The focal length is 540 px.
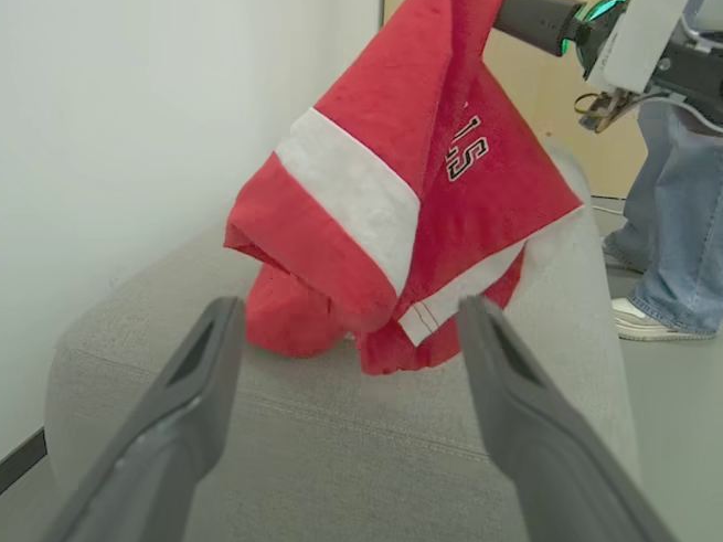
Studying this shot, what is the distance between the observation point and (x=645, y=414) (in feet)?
3.104

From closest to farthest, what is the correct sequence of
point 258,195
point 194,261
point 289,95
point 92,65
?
point 258,195 → point 194,261 → point 92,65 → point 289,95

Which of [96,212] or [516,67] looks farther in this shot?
[516,67]

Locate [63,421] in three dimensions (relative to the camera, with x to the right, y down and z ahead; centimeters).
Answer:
(-30.9, 15.6, 54.9)

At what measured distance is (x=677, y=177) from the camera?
1031 mm

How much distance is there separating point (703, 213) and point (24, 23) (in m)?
1.189

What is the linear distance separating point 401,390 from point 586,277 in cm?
34.5

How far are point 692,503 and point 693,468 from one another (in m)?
0.079

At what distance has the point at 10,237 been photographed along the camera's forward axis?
2.489 ft

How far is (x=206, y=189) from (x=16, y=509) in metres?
0.693

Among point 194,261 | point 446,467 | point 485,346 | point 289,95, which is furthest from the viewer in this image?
point 289,95

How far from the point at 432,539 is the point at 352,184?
1.023 ft

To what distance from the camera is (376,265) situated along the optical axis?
26.9cm

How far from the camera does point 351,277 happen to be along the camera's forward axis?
26.9 cm

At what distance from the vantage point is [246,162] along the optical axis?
1.309 metres

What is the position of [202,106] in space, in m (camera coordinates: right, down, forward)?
(-0.329, -0.342, 1.114)

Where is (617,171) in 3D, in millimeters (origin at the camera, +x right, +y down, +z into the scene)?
(945, -367, 1973)

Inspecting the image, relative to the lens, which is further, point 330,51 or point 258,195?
point 330,51

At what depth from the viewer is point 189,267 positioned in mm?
641

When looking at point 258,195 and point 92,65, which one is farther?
point 92,65

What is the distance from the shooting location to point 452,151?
306 millimetres

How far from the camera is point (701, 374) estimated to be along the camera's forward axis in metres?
1.071

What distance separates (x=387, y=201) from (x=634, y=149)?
1.962m
